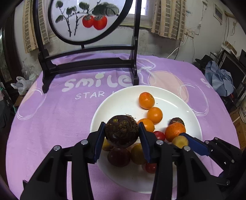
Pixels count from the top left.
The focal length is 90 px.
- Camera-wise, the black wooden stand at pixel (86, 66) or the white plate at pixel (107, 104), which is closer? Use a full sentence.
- Depth-wise, of the black wooden stand at pixel (86, 66) and the white plate at pixel (107, 104), the nearer is the white plate.
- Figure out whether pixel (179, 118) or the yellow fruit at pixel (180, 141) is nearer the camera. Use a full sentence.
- Out of the yellow fruit at pixel (180, 141) and pixel (179, 118), closest to the camera is the yellow fruit at pixel (180, 141).
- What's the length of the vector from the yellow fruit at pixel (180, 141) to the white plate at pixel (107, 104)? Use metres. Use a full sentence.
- The real-world distance between the yellow fruit at pixel (180, 141) and the white plate at pixel (107, 104) is approximately 0.165 m.
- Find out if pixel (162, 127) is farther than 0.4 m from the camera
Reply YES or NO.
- NO
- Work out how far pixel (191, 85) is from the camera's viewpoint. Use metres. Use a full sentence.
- In camera coordinates, pixel (191, 85) has a depth of 0.301 m.
